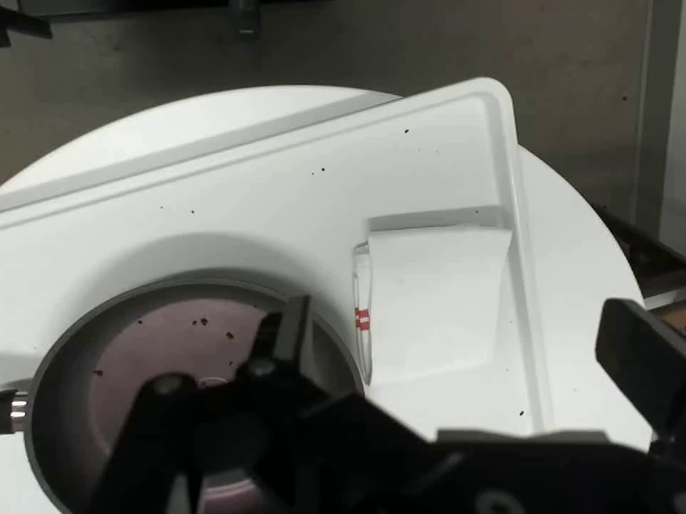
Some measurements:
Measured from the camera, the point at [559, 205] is 21in away.
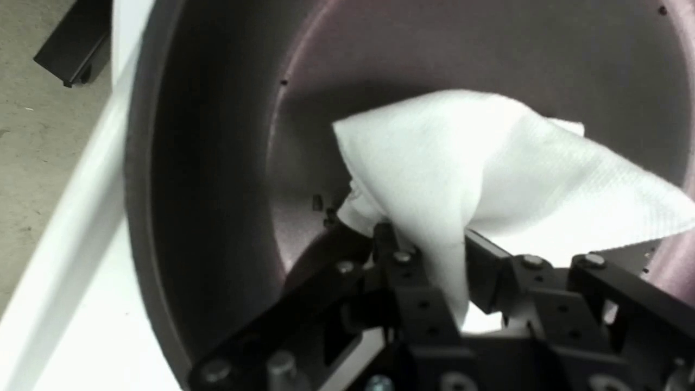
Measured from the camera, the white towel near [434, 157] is 6in away.
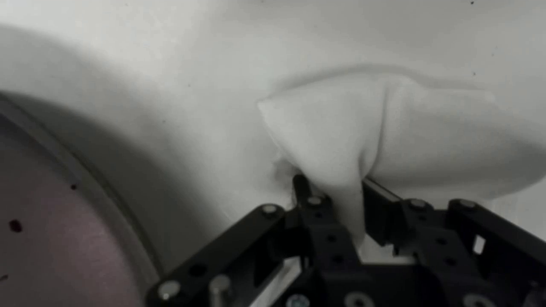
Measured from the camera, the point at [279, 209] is 5in away.
